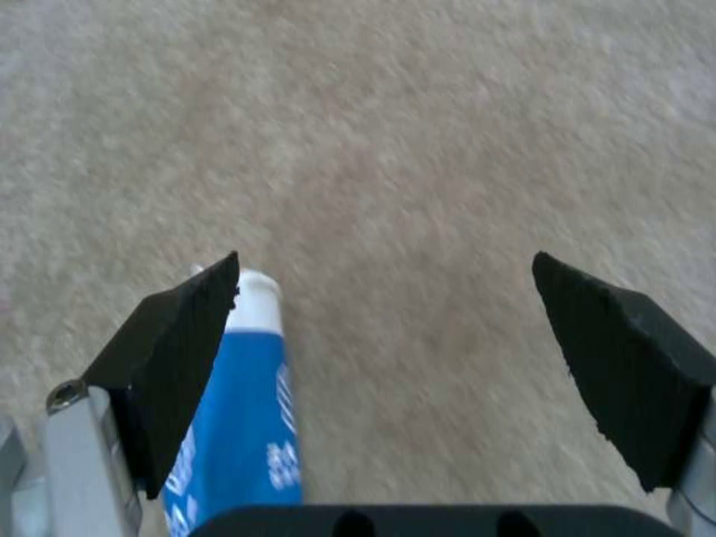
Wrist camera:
Distance from camera to the spot at (204, 175): does it exceed 0.2 m? (yes/no) -> yes
Please report the distance between the lens and the spot at (147, 229). Give it in metres. -> 0.276 m
Where along the depth axis is the spot at (623, 31), counting from the camera, in metres? -> 0.287 m
Range to the spot at (696, 280), in metres? -> 0.224 m
Who's farther from the camera here, the spot at (453, 335) or the spot at (119, 220)? -> the spot at (119, 220)
Find the distance between the spot at (304, 365) and the camera. Give it in metres. -> 0.232 m
what's the real distance the spot at (304, 365) to the spot at (696, 280)
Give it in metres. -> 0.246 m
